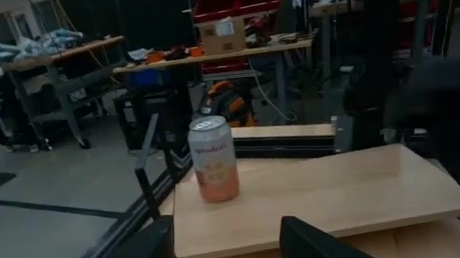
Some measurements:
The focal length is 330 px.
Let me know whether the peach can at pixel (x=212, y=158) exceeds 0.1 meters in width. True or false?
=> false
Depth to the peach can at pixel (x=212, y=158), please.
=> about 47.3 centimeters
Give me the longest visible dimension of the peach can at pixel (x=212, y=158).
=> about 13.4 centimeters
